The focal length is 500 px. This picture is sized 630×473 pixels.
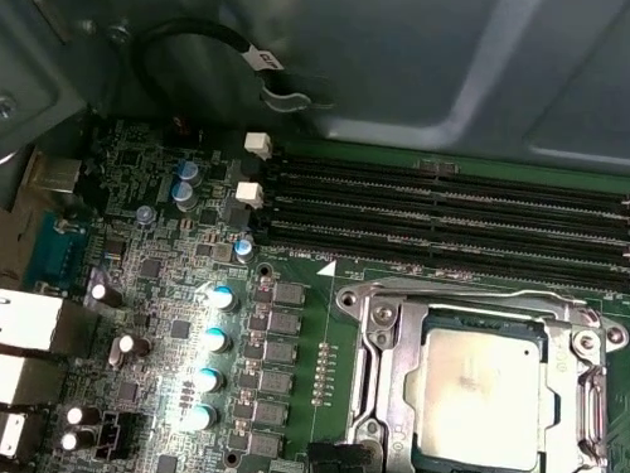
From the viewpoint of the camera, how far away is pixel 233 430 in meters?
0.168

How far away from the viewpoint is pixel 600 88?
15.5 cm

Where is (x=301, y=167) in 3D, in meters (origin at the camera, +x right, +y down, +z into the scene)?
(-0.005, -0.027, 0.195)

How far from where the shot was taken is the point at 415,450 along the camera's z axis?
0.160 metres

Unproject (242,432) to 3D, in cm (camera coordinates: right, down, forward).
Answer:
(-2.5, 6.7, 16.6)

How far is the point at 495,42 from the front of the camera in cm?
14.5

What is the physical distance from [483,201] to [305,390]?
0.097 m

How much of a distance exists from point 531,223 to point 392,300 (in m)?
0.061

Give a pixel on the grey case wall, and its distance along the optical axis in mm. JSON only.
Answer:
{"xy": [426, 46], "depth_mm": 152}

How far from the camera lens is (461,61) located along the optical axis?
15.6 cm

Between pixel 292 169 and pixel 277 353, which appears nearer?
pixel 277 353

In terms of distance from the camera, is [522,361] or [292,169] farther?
[292,169]

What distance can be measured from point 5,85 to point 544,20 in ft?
0.465

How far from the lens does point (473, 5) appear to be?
0.445ft

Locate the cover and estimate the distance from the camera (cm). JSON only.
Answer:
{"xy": [382, 361], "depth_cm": 16.9}

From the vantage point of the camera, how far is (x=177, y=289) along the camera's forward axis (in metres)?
0.183

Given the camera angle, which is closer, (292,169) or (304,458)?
(304,458)

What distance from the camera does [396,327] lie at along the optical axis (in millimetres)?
173

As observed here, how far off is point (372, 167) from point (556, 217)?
7.1cm

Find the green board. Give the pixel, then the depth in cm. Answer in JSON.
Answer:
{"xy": [300, 323], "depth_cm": 17.7}
